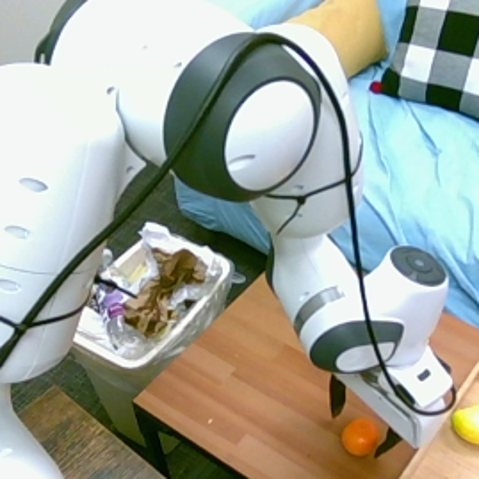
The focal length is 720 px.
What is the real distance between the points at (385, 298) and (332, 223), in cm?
21.2
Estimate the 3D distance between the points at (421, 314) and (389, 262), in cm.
6.9
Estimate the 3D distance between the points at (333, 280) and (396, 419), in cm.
24.1
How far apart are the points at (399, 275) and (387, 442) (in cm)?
30.7
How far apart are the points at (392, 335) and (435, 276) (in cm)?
8.1
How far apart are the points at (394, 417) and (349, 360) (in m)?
0.198
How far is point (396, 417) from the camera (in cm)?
95.0
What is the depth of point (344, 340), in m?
0.782
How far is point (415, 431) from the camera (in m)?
0.930
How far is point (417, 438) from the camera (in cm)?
93.3
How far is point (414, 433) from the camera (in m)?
0.935
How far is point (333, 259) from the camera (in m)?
0.850
